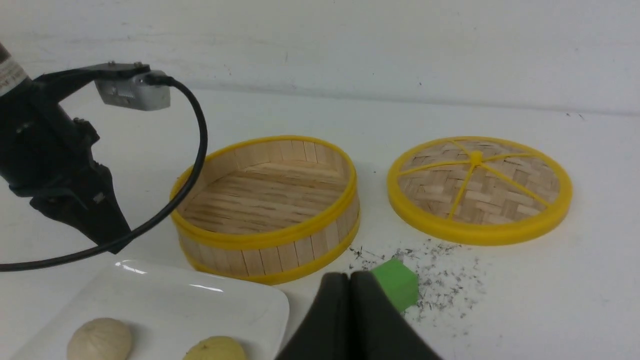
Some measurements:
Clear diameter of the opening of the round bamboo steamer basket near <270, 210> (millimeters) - 206 millimetres
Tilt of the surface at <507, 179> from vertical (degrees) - 81°
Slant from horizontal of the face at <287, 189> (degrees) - 4°
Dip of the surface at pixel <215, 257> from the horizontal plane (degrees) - 89°
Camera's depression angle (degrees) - 32°
